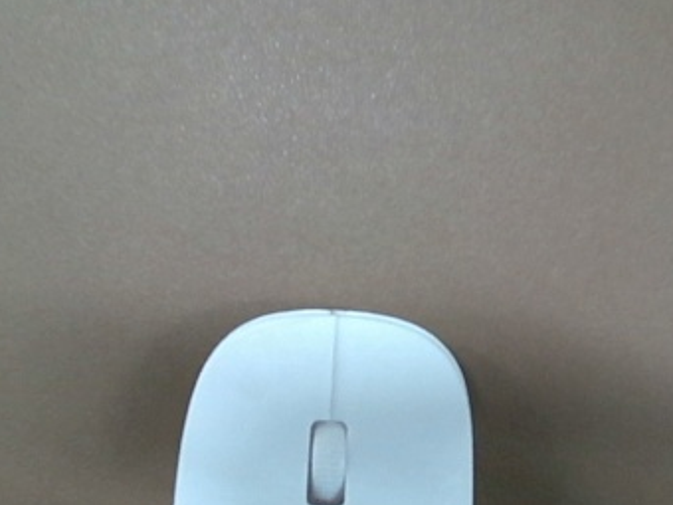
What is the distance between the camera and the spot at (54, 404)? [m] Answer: 0.167
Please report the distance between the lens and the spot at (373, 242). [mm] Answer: 164
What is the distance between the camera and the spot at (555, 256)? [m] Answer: 0.163
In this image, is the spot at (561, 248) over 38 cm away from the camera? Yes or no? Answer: No.
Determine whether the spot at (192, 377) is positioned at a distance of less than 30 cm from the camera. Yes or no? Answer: Yes.
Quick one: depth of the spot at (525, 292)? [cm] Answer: 16.4
